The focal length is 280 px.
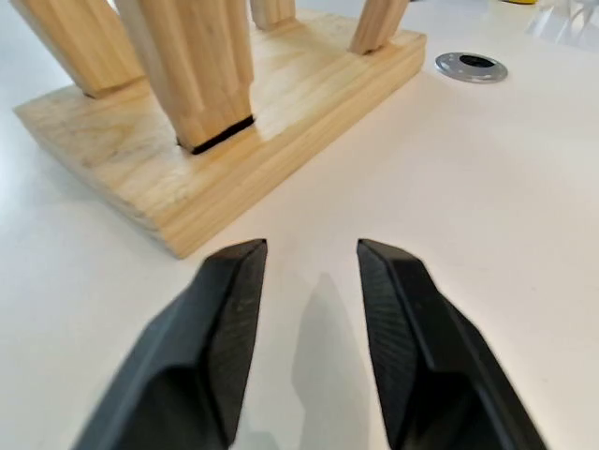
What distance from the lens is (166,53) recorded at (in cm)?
10.0

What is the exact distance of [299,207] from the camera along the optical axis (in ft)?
0.486

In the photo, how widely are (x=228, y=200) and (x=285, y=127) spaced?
49 millimetres

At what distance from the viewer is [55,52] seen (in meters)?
0.155

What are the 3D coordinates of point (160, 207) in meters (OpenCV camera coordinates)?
(-0.059, -0.012, 0.116)

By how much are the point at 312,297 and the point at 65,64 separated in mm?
191

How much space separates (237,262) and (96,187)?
11.3 cm

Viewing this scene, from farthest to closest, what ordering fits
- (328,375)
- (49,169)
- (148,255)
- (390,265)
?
(49,169), (148,255), (328,375), (390,265)

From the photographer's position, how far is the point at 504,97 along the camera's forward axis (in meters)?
0.219

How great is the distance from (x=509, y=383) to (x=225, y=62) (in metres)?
0.138

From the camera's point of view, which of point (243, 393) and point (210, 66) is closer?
point (243, 393)

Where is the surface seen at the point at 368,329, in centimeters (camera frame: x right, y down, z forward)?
(2.1, 3.0, 9.2)

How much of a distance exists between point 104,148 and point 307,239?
0.111 m

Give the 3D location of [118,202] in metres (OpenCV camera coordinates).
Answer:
(-0.086, -0.016, 0.132)

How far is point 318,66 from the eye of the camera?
0.190 metres

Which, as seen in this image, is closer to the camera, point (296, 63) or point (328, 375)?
point (328, 375)

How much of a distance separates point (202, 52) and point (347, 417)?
0.139m

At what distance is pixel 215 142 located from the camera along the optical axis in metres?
0.140

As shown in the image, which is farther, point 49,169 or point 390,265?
point 49,169

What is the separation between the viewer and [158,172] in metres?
0.130

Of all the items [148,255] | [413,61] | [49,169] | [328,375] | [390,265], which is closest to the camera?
[390,265]

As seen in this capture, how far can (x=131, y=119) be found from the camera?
0.157 metres

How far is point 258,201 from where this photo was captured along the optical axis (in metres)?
0.153
